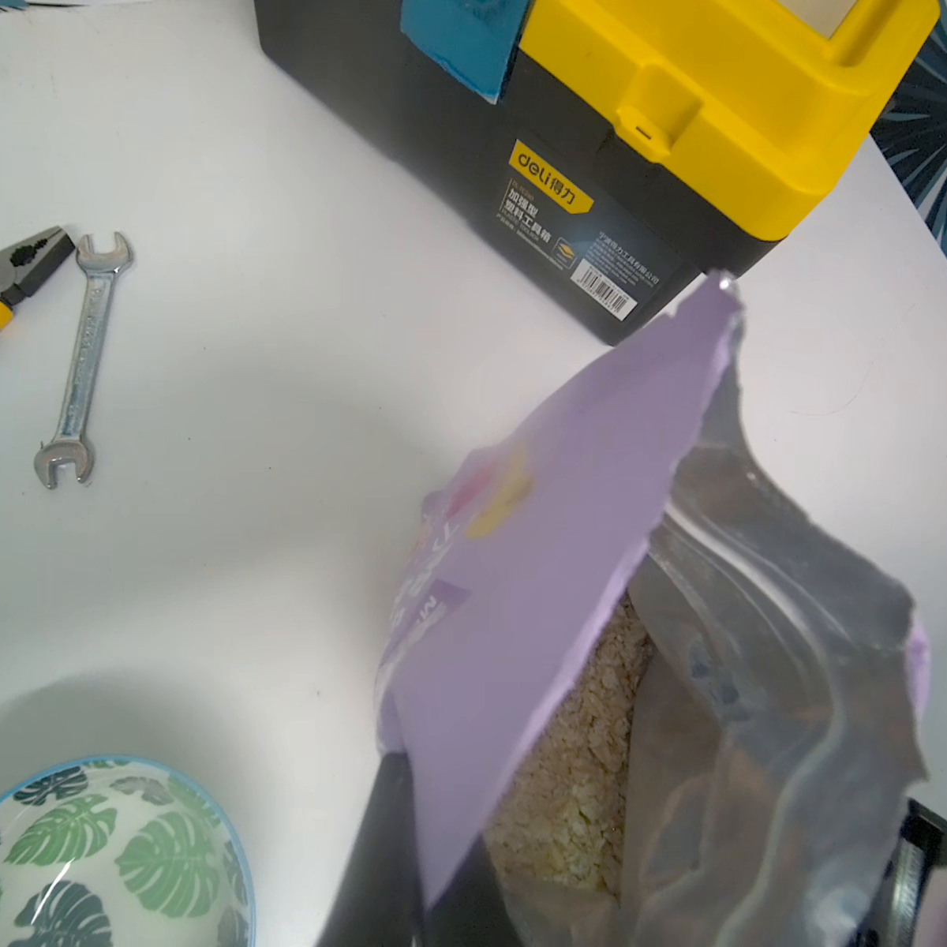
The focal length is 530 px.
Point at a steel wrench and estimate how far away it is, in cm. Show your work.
Position in the image: (65, 448)
Opposite edges: (63, 463), (104, 253)
Span in the image = sqrt((104 - 63)^2 + (463 - 253)^2) = 214 px
True span ≈ 12.3 cm
Depth = focal length * true span / span in the image = 530 * 12.3 / 214 = 30.5 cm
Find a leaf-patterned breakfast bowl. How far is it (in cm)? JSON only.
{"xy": [102, 856], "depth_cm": 23.5}
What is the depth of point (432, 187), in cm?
37.1
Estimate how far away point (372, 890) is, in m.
0.064
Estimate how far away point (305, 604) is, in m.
0.288
